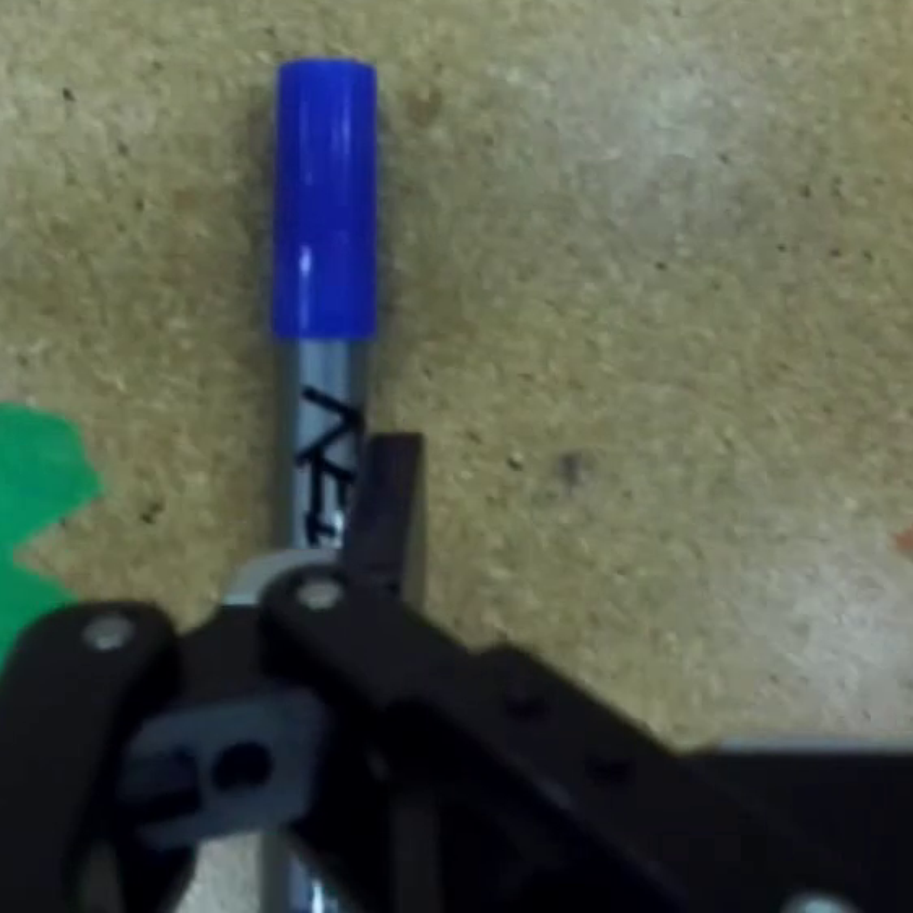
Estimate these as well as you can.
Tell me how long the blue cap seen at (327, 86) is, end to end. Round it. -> approximately 4 cm
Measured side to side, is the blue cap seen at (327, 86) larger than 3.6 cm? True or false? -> false
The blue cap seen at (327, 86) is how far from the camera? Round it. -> approximately 19 cm
